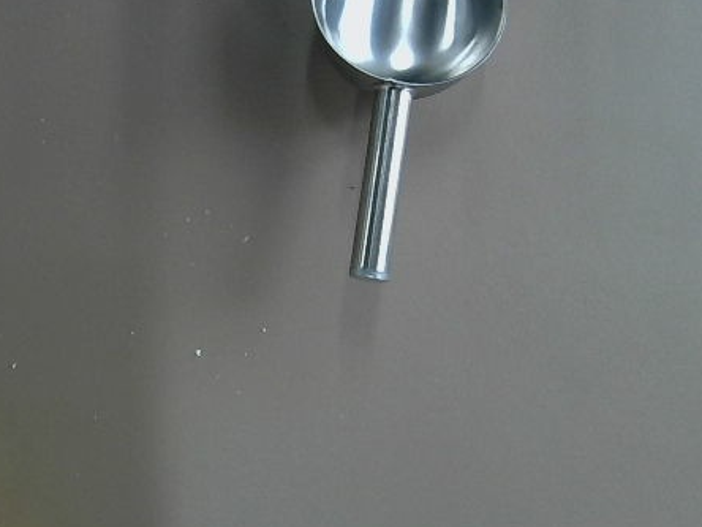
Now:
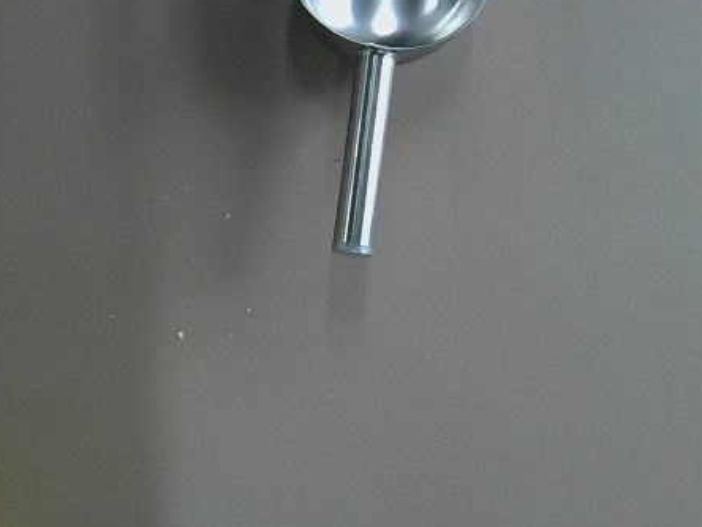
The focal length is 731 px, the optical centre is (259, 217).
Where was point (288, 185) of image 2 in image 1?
[305, 210]
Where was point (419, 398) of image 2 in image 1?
[428, 419]
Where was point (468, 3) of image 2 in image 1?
[482, 42]
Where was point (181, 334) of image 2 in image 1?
[198, 352]
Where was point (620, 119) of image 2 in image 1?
[626, 154]
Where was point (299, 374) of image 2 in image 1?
[312, 393]
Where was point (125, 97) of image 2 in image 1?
[151, 122]
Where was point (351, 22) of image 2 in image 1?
[371, 58]
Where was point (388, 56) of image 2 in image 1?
[405, 91]
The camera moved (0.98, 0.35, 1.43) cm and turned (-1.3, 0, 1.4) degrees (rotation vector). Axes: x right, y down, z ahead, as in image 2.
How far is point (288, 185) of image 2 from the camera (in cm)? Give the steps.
In image 1: (305, 210)
Lens distortion: small
Without the rotation = (305, 210) rotated by (1.3, 0, -1.4) degrees = (305, 192)
Disparity in x = 305 − 288 = 17 px
Pixels from centre = 305 − 259 = 46 px
Depth = (focal length × move right − pixels from centre × move ahead) / disparity = (731 × 0.98 − 46 × 1.43) / 17 = (716.38 − 65.78) / 17 = 650.6 / 17 = 38.3 cm
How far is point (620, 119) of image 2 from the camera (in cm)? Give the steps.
In image 1: (626, 154)
Lens distortion: small
Without the rotation = (626, 154) rotated by (1.3, 0, -1.4) degrees = (625, 128)
Disparity in y = 128 − 119 = 9 px, too small to triangulate
Depth by eye ≈ 38.8 cm
